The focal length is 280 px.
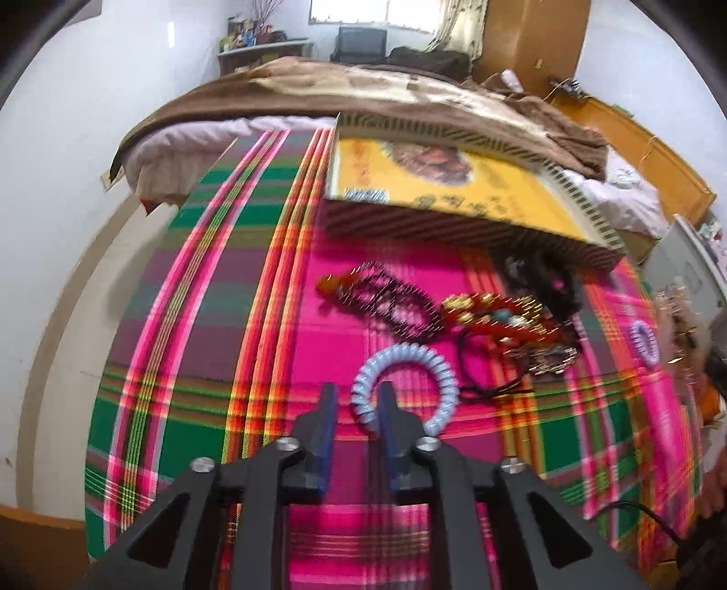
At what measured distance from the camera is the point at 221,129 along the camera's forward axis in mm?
432

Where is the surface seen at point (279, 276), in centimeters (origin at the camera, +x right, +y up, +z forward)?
(-5.3, 2.7, 17.7)

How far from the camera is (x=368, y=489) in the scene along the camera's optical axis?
0.111 metres

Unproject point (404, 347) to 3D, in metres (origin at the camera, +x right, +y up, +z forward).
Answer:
(0.024, -0.016, 0.149)

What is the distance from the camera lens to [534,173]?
33.6 cm

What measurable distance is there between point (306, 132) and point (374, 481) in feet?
1.354

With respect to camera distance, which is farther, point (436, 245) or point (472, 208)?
point (472, 208)

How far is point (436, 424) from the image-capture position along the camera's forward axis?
0.127 meters

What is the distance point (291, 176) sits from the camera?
0.252 m

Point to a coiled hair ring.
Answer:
(400,386)

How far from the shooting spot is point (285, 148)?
0.294 m

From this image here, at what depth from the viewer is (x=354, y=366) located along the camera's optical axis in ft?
0.480

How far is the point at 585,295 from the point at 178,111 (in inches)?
31.88

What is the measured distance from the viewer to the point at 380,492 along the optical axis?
111 mm

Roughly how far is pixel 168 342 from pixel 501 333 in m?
0.202

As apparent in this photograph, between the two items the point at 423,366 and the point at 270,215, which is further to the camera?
the point at 270,215

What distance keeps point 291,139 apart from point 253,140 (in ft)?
0.184

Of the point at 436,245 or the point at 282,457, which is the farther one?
the point at 436,245
